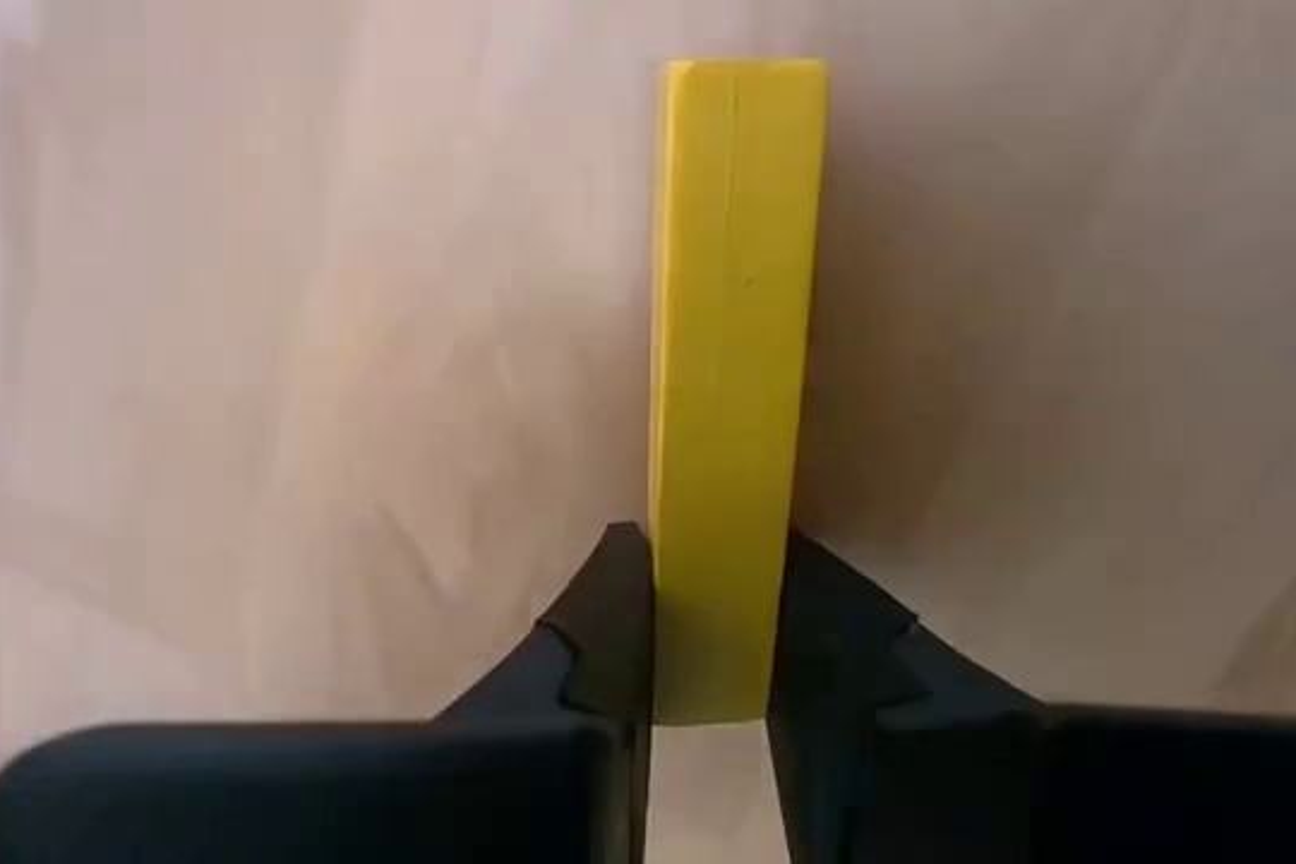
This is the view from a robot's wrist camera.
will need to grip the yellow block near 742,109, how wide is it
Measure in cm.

1.5 centimetres

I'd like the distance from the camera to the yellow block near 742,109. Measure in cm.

7.1 centimetres

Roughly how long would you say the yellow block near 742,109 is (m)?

0.069 metres

